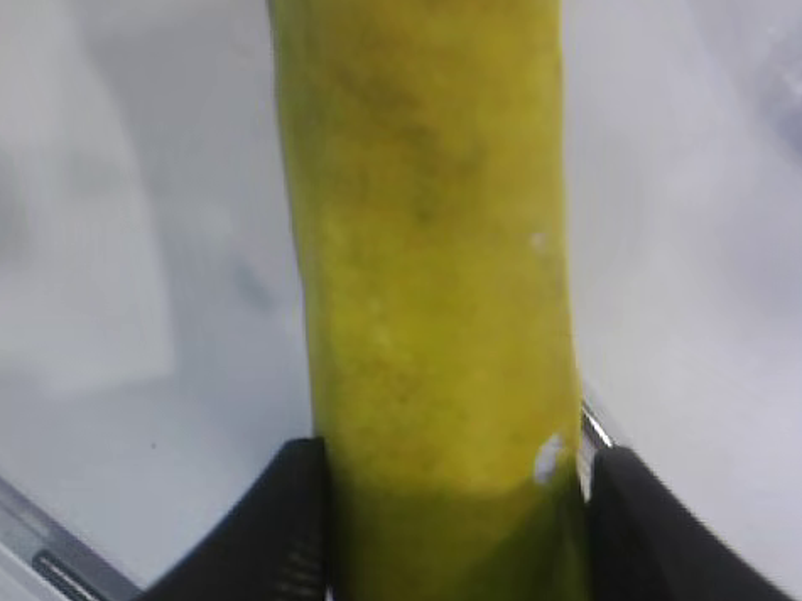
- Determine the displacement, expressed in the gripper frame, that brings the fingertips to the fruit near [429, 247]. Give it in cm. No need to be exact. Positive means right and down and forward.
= (0, -4, -1)
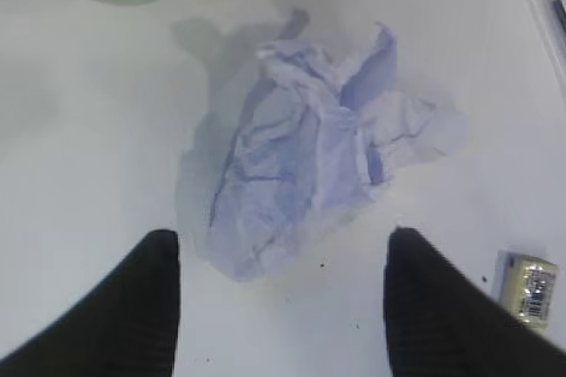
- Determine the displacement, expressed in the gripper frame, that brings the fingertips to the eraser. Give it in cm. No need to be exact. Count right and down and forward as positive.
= (12, 11, 14)
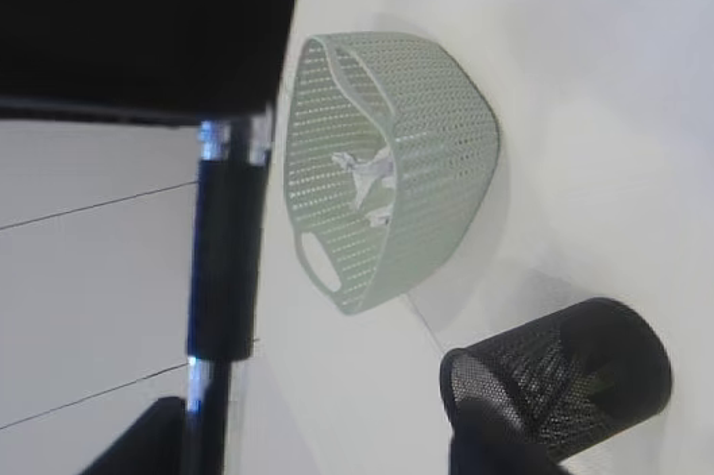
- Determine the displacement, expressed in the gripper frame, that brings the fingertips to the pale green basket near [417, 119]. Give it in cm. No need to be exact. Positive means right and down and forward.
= (6, -1, 32)
